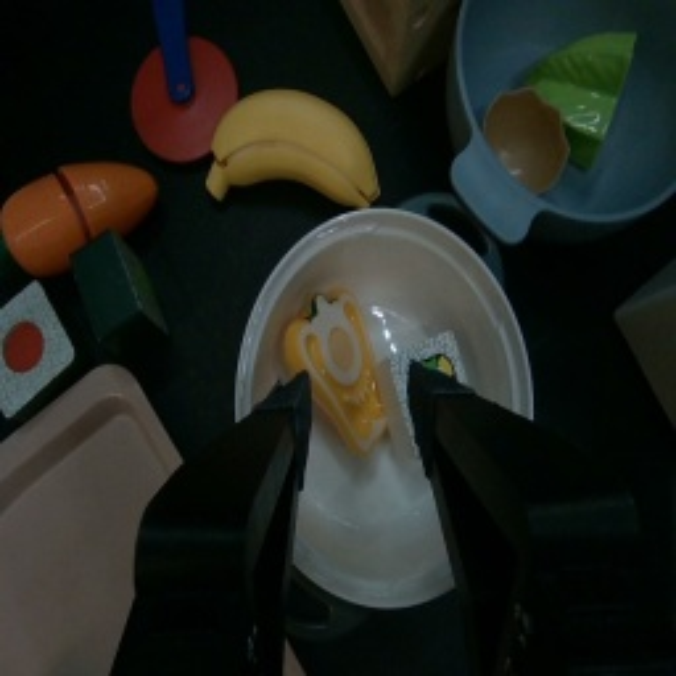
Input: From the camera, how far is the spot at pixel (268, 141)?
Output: 22.0 centimetres.
